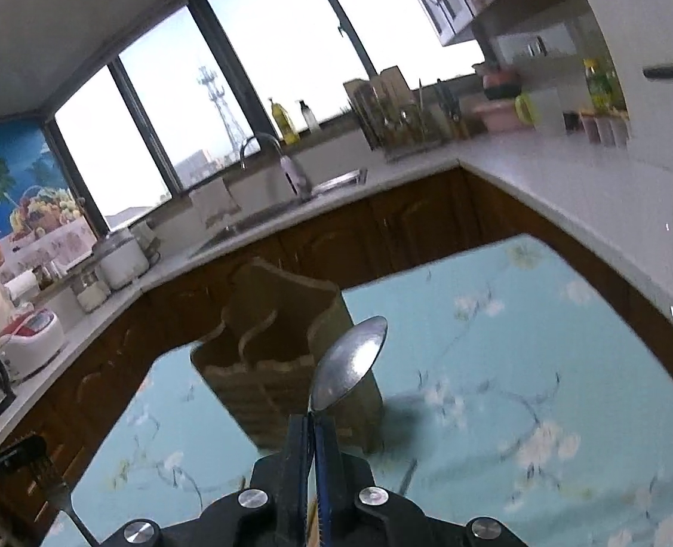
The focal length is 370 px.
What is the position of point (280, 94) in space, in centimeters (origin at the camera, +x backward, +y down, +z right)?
(-164.5, -89.1, -25.0)

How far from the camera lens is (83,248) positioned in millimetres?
1814

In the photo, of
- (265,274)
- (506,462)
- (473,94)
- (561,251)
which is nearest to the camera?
(506,462)

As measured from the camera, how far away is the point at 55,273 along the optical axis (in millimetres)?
1472

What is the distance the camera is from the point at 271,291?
0.315 meters

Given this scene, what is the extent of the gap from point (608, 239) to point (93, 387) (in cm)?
139.4

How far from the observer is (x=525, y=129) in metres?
1.189

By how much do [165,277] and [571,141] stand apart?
4.883 feet

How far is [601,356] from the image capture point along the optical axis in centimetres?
26.9

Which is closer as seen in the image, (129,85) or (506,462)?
(506,462)

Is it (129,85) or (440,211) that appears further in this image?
(129,85)

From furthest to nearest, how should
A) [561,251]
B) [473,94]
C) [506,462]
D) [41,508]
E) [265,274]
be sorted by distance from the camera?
[473,94]
[41,508]
[561,251]
[265,274]
[506,462]

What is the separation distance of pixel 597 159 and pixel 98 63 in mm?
2350

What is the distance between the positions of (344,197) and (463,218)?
39.9cm

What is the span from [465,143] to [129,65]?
1782 mm

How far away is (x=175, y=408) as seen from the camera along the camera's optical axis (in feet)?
1.571

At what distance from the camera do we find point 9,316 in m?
1.135

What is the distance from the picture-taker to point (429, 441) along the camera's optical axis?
0.909 ft

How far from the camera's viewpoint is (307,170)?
64.52 inches

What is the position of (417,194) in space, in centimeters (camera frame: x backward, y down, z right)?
(-115.9, -26.1, 26.2)

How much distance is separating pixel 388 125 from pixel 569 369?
1313mm

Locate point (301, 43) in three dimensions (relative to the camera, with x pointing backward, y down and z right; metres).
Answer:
(-1.553, -1.150, -0.142)

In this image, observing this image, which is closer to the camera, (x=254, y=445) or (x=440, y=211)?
(x=254, y=445)
